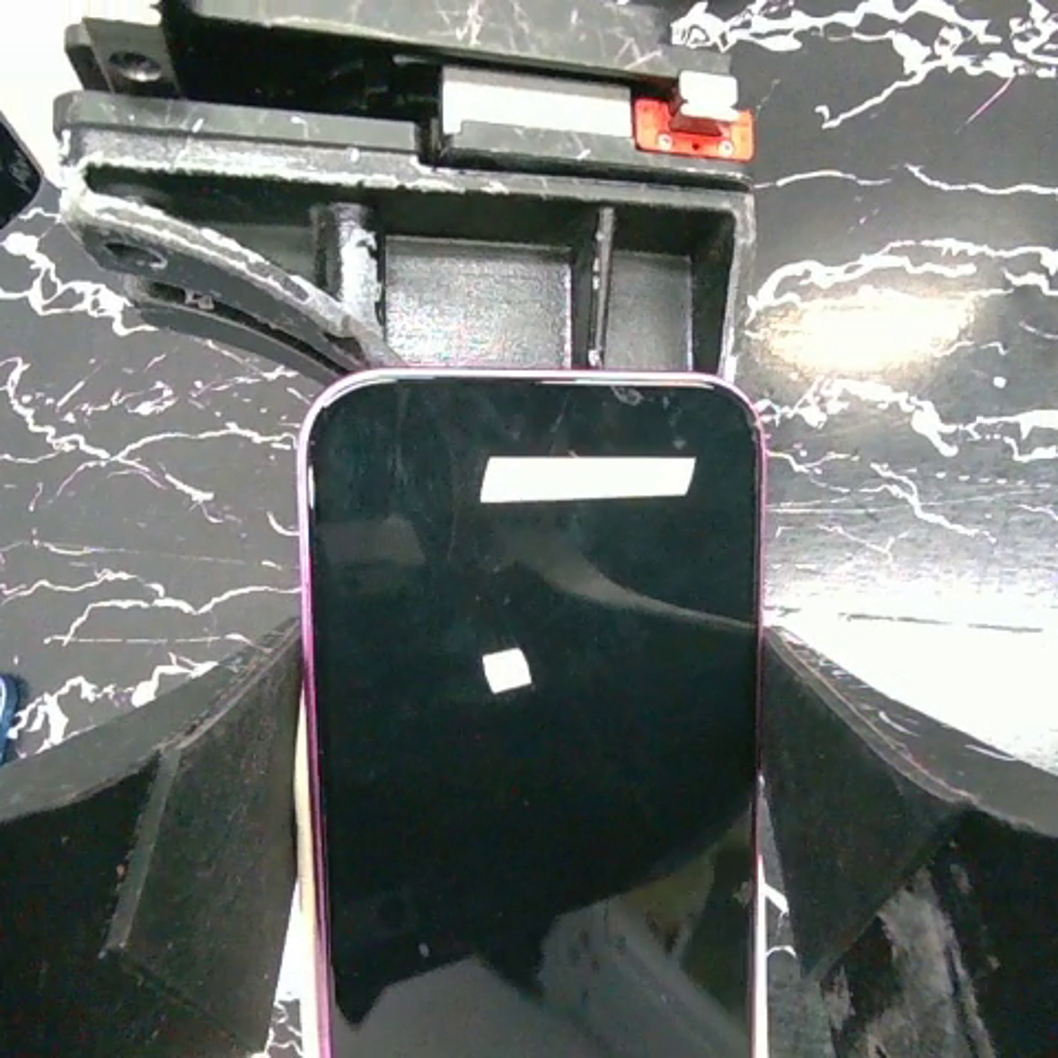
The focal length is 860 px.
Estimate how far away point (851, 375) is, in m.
0.330
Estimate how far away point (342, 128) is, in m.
0.120
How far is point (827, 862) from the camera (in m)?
0.110
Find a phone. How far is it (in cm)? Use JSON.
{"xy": [534, 541], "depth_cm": 12.5}
